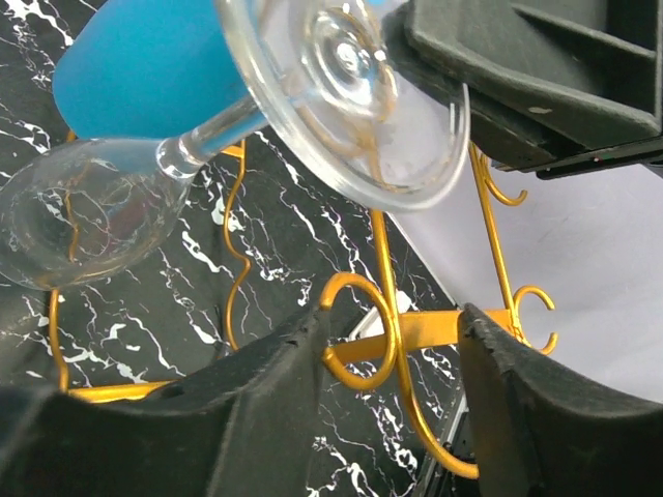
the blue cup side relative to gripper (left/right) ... left
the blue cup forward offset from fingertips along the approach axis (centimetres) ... 12
